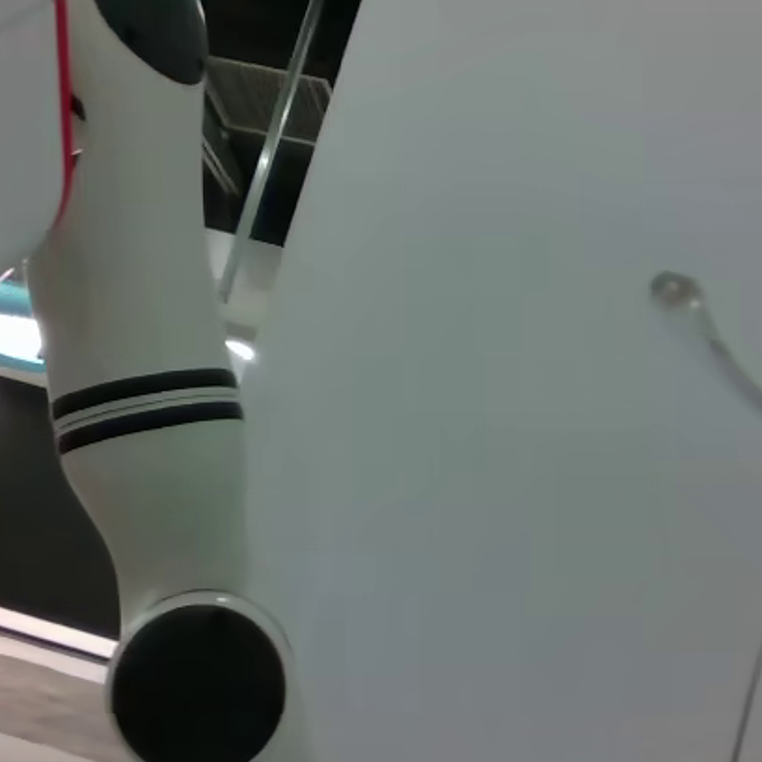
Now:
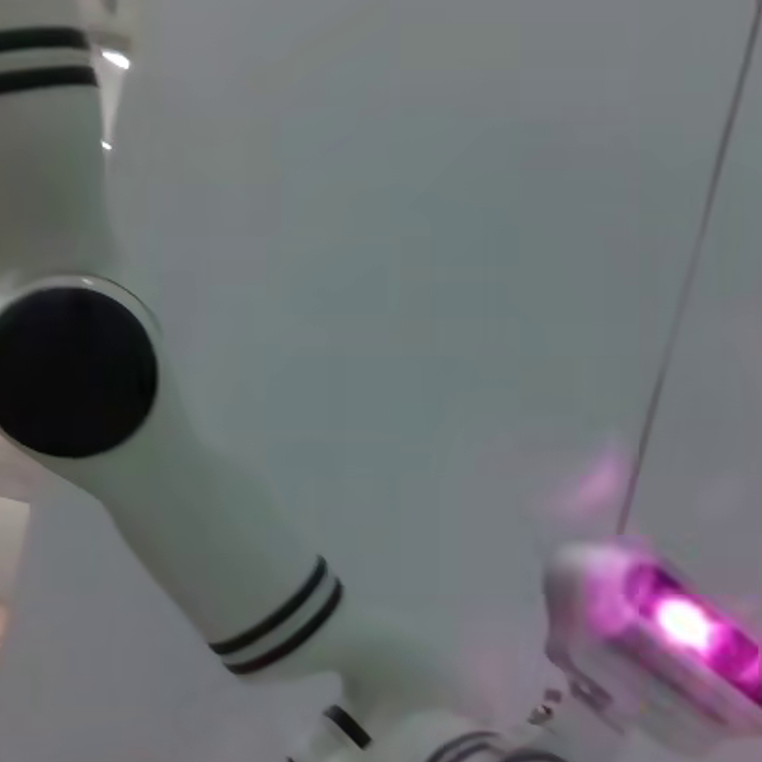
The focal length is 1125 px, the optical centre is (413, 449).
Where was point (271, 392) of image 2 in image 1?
[360, 682]
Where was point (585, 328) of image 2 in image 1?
[678, 635]
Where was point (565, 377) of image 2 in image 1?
[658, 683]
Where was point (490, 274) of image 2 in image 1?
[583, 576]
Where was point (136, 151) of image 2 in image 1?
[251, 448]
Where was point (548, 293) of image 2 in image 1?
[640, 597]
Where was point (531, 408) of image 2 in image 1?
[623, 714]
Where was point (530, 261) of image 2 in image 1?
[622, 565]
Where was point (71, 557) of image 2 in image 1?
out of view
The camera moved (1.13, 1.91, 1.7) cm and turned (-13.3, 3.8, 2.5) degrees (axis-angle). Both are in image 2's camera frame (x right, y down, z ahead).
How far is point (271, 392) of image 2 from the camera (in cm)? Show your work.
Same point in image 1: (360, 682)
Lens distortion: small
Corrected for the turn = (360, 682) rotated by (13.3, -3.8, -2.5) degrees = (291, 422)
Parallax in y = 422 - 392 = 30 px
Pixels from centre = 422 - 449 = -27 px
Depth = (focal length * move down - pixels from centre * move ahead) / parallax = (1125 * 1.91 - (-27) * 1.7) / 30 = (2148.75 - (-45.9)) / 30 = 2194.65 / 30 = 73.2 cm
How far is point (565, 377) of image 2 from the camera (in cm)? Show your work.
Same point in image 1: (658, 683)
Lens distortion: small
Corrected for the turn = (658, 683) rotated by (13.3, -3.8, -2.5) degrees = (581, 408)
Parallax in y = 408 - 377 = 31 px
Pixels from centre = 408 - 449 = -41 px
Depth = (focal length * move down - pixels from centre * move ahead) / parallax = (1125 * 1.91 - (-41) * 1.7) / 31 = (2148.75 - (-69.7)) / 31 = 2218.45 / 31 = 71.6 cm
